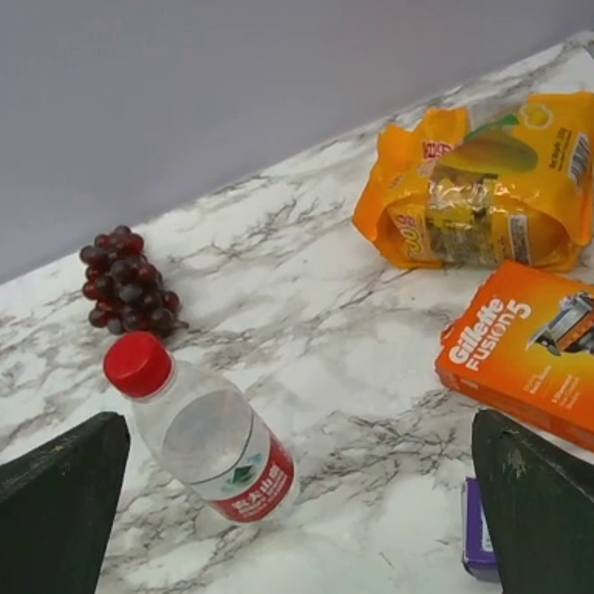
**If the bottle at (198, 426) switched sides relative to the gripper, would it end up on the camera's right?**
yes

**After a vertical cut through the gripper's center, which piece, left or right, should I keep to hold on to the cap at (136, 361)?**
left

